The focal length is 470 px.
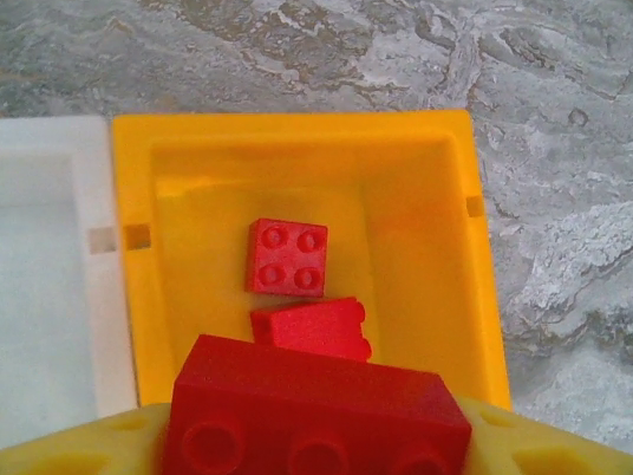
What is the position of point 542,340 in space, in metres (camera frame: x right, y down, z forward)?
(0.127, 0.058, 0.263)

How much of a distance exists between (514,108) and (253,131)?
0.625 ft

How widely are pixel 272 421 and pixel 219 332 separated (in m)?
0.14

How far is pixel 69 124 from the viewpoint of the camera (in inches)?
4.89

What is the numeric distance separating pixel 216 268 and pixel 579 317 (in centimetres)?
21.1

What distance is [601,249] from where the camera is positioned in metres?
0.28

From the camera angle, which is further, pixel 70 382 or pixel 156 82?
pixel 156 82

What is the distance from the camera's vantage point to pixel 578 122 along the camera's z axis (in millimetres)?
284

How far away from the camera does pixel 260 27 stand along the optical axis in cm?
22.7

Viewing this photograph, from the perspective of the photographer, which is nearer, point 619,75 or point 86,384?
point 86,384

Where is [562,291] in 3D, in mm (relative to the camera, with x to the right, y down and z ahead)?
(142, 31, 271)

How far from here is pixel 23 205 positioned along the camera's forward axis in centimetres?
18.1

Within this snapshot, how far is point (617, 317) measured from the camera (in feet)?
0.92

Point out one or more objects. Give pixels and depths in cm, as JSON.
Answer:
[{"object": "red brick", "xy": [311, 430], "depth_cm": 6.9}, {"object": "orange-yellow bin", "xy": [138, 324], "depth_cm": 12.4}]

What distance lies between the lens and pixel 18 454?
2.56 inches

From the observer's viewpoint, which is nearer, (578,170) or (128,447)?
(128,447)

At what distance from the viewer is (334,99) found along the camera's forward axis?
0.24 metres

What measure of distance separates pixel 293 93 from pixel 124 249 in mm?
134
